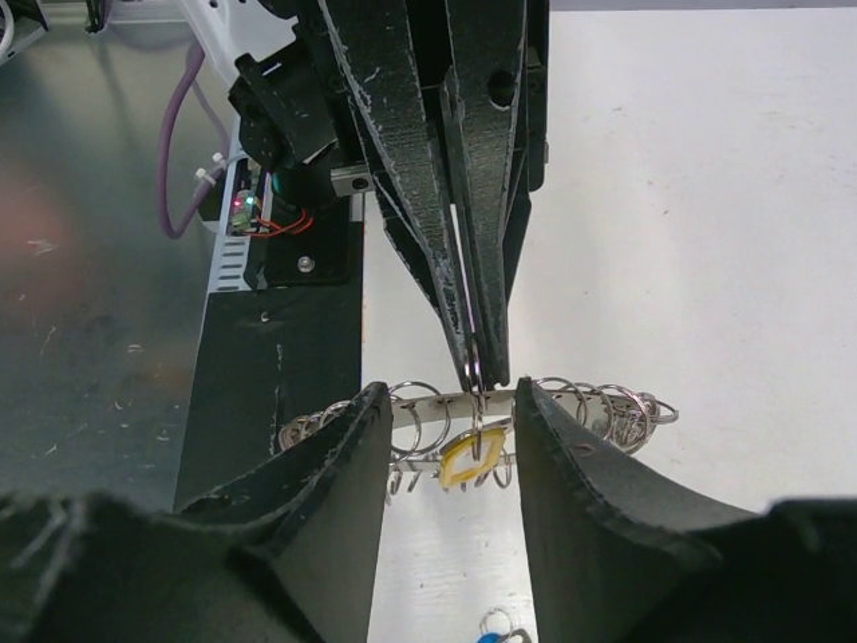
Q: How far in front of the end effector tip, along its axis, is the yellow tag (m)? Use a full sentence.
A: The forward distance from the fingertips along the approach axis to the yellow tag is 0.006 m.
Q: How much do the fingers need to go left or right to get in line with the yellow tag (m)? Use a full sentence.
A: In the left-right direction, the yellow tag is displaced from the claw by 0.012 m to the right.
